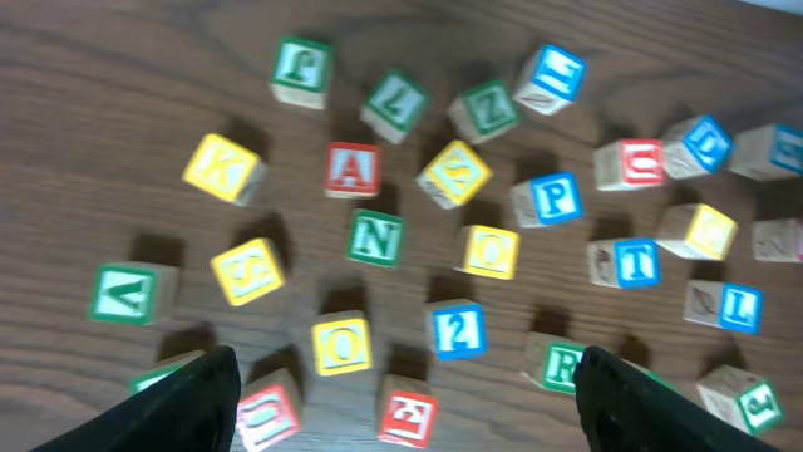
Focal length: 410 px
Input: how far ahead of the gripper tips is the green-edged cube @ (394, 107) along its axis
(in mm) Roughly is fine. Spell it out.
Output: one hundred eighty-one millimetres
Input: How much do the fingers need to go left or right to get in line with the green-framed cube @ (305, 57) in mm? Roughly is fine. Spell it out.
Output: left fifty-eight millimetres
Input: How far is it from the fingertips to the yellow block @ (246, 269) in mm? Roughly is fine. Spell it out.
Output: one hundred fifty-nine millimetres
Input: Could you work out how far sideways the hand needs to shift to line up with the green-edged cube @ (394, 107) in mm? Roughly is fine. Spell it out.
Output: left six millimetres
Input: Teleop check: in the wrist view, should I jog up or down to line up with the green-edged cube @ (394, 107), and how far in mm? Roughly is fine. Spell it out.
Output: up twenty-nine millimetres
